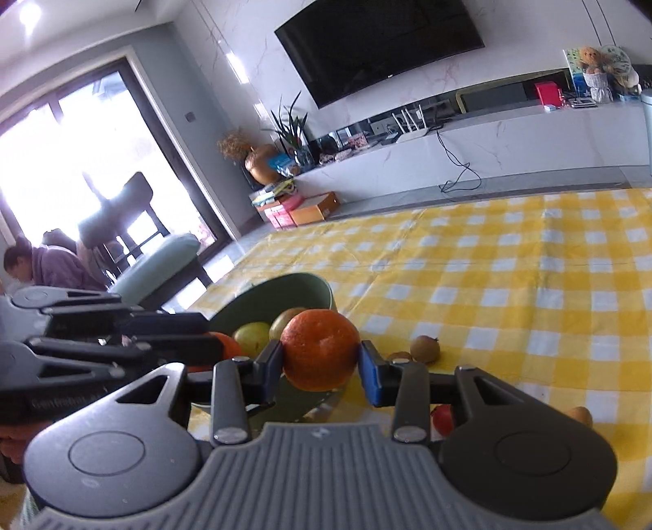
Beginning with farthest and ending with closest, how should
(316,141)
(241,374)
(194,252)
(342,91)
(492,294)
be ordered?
1. (316,141)
2. (342,91)
3. (194,252)
4. (492,294)
5. (241,374)

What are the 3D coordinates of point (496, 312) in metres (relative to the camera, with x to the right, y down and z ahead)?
(0.180, 0.039, 0.274)

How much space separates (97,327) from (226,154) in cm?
268.8

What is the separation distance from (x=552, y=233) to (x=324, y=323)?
1.146 ft

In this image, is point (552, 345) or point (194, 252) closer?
point (552, 345)

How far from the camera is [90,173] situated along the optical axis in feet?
6.57

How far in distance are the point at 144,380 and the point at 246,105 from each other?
9.369ft

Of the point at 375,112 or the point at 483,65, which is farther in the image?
the point at 375,112

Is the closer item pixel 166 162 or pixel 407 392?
pixel 407 392

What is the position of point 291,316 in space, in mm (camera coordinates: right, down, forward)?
(-32, 46, 332)

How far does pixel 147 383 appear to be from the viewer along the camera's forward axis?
0.08m

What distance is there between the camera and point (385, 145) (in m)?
1.73

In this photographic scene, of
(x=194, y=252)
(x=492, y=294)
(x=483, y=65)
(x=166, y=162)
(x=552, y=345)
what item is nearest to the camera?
(x=552, y=345)

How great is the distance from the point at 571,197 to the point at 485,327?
0.941 feet

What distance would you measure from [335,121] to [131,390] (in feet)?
7.57

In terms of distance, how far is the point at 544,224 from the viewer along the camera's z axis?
330mm

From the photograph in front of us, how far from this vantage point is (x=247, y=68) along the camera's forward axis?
209.5 cm

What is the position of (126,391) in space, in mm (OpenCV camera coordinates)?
(-54, 33, 69)

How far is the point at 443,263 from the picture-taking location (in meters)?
0.39

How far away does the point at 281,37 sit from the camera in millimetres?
1662

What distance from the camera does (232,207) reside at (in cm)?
288.0

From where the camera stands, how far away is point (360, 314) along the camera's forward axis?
1.264 feet

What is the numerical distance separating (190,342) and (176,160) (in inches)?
116.43
